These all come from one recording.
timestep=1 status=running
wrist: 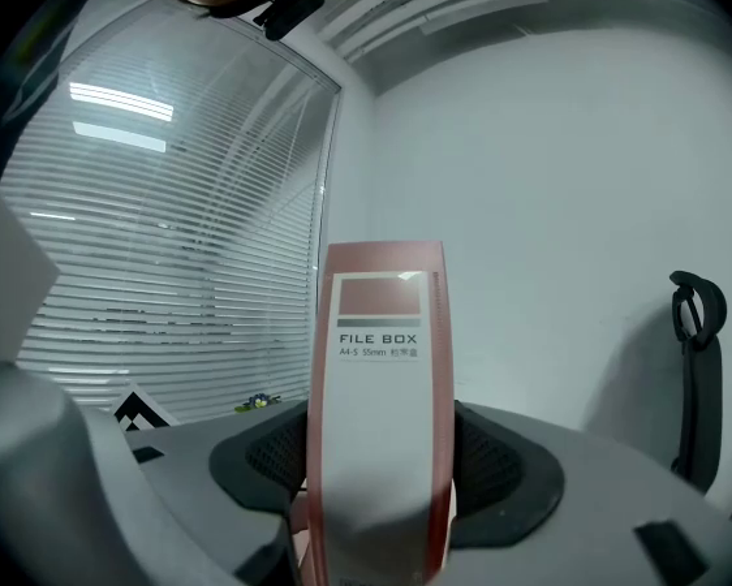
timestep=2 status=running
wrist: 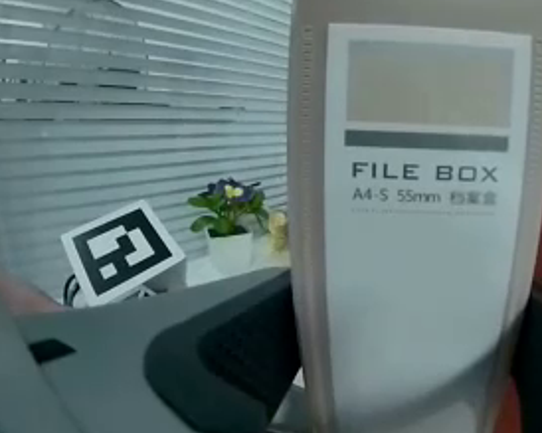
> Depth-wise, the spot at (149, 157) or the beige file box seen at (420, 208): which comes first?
The beige file box seen at (420, 208).
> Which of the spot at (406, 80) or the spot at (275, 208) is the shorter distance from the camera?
The spot at (406, 80).
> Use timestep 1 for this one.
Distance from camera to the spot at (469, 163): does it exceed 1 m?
No.
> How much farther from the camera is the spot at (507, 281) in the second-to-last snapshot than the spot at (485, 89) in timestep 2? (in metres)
0.493 m.
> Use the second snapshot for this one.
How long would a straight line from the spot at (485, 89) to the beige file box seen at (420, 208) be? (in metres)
0.029 m.
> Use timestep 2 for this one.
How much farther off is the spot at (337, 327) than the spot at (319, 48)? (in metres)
0.024 m.
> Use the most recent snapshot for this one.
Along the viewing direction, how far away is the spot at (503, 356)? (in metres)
0.067 m.
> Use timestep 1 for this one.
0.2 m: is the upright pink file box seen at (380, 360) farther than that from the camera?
No.
